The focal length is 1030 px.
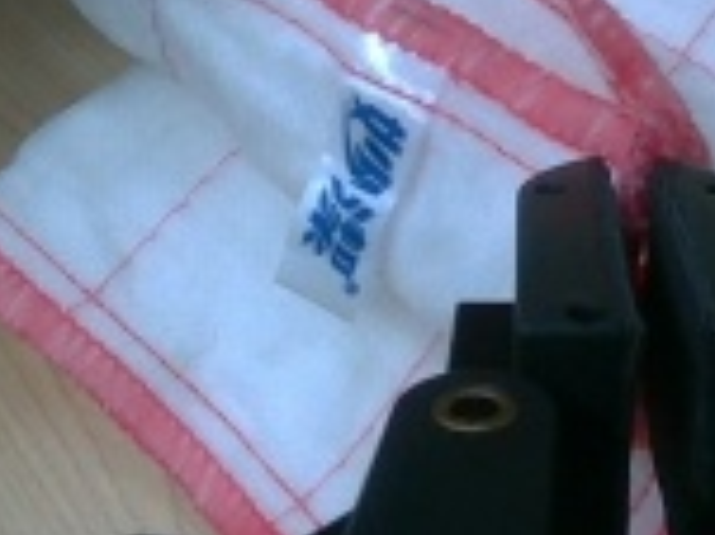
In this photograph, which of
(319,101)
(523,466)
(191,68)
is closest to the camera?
(523,466)

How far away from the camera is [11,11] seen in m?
0.239

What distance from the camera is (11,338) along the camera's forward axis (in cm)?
19.1

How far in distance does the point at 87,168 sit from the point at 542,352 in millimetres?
118

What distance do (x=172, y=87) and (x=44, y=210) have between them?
1.11 inches

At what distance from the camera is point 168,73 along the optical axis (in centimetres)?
17.6

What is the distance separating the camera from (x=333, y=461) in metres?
0.145

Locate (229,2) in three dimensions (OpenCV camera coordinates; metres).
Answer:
(-0.018, -0.038, 0.152)

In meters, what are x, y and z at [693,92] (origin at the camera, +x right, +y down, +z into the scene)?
(0.050, -0.026, 0.147)

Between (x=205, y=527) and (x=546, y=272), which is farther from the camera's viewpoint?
(x=205, y=527)

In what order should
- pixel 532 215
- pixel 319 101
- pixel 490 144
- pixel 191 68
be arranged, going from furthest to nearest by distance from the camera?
1. pixel 191 68
2. pixel 319 101
3. pixel 490 144
4. pixel 532 215

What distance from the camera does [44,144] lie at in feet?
0.586

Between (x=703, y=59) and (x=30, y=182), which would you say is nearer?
(x=703, y=59)

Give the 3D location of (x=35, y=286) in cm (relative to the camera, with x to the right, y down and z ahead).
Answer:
(-4.8, 0.2, 16.6)

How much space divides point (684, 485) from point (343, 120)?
74 millimetres

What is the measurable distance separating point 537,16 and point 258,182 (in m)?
0.056

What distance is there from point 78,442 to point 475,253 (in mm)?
87

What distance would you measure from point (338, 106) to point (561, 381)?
7.1 cm

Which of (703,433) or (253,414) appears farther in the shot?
(253,414)

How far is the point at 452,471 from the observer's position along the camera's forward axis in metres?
0.065

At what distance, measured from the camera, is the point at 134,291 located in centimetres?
16.4

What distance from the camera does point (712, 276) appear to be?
0.076m

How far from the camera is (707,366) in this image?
71 mm
